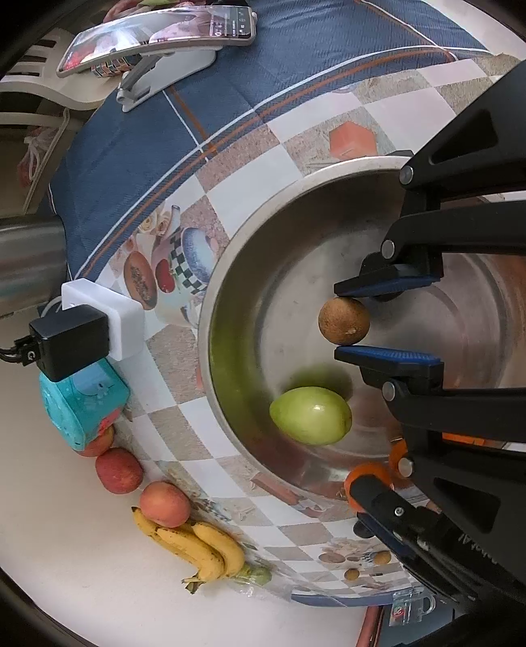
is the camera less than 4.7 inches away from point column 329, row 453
No.
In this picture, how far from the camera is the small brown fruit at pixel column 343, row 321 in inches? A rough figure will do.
4
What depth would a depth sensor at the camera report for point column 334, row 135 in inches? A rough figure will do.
5
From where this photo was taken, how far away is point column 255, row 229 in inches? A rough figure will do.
5
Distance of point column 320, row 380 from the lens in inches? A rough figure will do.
6
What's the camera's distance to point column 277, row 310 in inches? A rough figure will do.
6
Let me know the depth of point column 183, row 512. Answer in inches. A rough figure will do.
9
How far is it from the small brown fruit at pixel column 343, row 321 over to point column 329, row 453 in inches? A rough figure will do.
5
